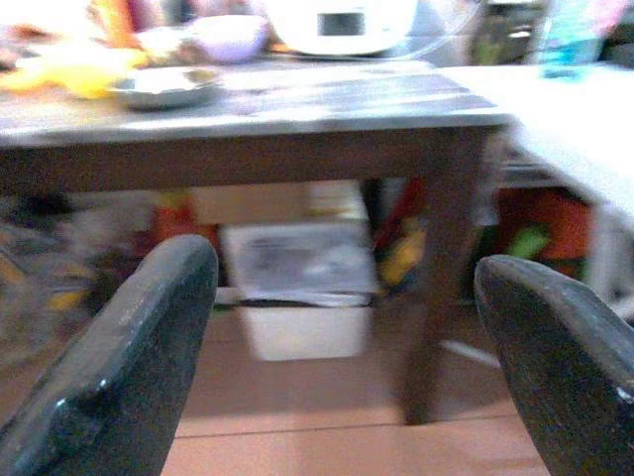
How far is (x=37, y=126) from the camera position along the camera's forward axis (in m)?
0.483

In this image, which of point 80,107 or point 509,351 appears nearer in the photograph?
point 509,351

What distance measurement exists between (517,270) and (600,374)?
0.030 m

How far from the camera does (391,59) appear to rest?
81.1cm

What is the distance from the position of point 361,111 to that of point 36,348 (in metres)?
1.079

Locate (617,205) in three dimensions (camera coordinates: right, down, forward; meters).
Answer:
(0.276, -0.029, 0.377)

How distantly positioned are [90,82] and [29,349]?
0.828 m

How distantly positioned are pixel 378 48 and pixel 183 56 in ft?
1.300

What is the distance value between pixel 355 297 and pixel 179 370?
85.4cm

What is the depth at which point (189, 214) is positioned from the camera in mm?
1104

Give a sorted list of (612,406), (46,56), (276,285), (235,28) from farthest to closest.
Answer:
1. (276,285)
2. (235,28)
3. (46,56)
4. (612,406)

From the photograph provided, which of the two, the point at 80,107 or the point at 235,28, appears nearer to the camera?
the point at 80,107

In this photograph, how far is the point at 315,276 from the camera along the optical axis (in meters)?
0.949

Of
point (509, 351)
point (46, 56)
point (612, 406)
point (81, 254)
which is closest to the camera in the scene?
point (612, 406)

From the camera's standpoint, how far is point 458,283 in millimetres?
696

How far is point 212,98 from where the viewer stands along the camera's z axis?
0.560 meters

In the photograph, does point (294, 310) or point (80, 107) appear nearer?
point (80, 107)

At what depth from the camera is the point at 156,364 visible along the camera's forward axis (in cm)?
6.6

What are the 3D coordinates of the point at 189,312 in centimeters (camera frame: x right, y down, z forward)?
(-2.7, 1.5, 8.0)

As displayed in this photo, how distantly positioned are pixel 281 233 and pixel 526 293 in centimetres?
101.6

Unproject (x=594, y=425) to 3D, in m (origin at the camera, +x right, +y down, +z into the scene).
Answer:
(0.042, 0.029, 0.062)

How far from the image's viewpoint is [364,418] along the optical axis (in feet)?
3.049

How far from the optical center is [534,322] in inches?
3.07
